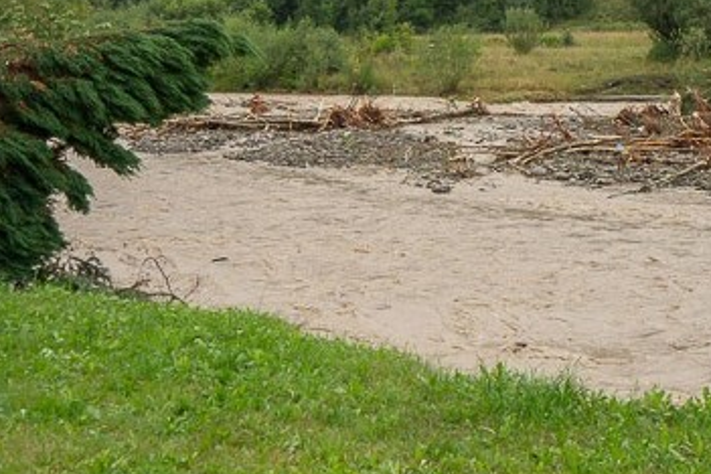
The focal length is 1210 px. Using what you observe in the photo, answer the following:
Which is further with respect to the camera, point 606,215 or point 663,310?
point 606,215

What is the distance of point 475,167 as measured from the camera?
23.0 metres

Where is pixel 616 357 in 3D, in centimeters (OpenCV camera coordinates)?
(223, 102, 1040)

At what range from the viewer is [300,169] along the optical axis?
23.9 meters

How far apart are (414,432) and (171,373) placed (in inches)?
60.9

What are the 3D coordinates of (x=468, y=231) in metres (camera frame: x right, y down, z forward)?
(1.59, -0.08, 16.95)

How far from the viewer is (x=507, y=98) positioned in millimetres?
36046

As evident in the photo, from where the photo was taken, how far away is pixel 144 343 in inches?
308

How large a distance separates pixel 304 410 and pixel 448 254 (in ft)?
29.3

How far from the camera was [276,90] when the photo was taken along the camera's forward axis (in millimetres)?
40807

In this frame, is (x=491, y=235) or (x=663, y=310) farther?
(x=491, y=235)

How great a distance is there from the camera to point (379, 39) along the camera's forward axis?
41992 mm

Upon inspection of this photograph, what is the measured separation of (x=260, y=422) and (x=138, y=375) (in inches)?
41.9

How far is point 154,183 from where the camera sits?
888 inches

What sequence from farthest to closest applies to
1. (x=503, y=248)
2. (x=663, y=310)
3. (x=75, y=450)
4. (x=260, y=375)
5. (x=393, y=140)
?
(x=393, y=140)
(x=503, y=248)
(x=663, y=310)
(x=260, y=375)
(x=75, y=450)

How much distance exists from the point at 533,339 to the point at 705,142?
12.7 meters

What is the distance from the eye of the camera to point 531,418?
264 inches

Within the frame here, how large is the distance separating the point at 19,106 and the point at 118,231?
16.9 feet

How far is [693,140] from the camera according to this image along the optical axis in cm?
2275

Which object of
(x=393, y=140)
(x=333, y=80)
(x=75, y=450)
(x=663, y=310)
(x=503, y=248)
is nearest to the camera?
(x=75, y=450)

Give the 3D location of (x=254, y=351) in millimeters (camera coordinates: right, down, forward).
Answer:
(-643, 722, 7873)

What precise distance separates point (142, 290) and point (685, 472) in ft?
28.2

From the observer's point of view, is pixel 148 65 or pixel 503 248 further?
pixel 503 248
